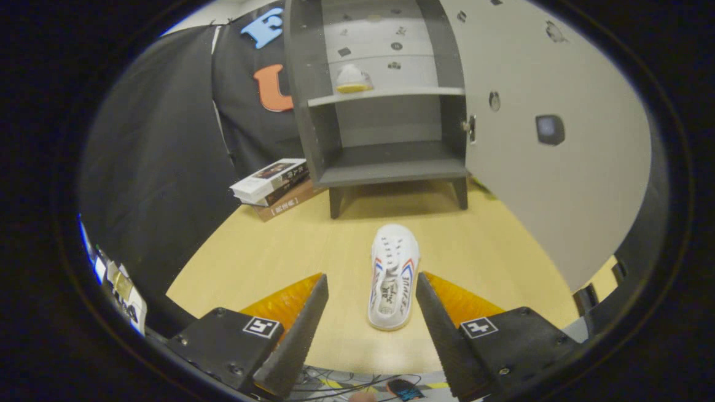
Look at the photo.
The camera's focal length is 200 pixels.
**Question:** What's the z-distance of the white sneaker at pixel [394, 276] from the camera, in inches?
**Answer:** 11.9in

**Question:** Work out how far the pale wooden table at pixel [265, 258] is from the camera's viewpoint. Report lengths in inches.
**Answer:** 16.6in

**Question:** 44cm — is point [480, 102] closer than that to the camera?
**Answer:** yes

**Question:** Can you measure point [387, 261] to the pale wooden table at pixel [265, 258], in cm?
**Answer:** 28.6cm

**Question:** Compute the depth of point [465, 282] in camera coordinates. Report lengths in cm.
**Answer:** 28.4cm

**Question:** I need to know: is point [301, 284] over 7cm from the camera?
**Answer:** yes

